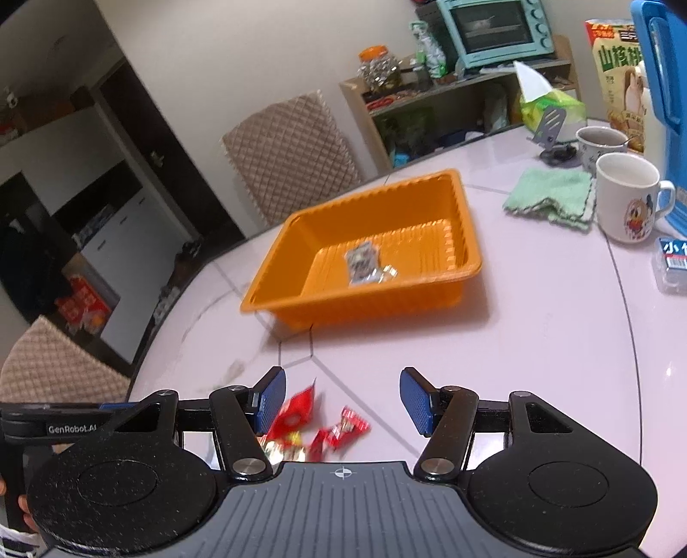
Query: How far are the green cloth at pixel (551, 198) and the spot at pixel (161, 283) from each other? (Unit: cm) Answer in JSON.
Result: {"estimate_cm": 291.1}
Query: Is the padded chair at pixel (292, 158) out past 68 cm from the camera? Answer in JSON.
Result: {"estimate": true}
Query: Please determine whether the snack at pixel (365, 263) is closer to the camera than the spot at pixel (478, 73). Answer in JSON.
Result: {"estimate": true}
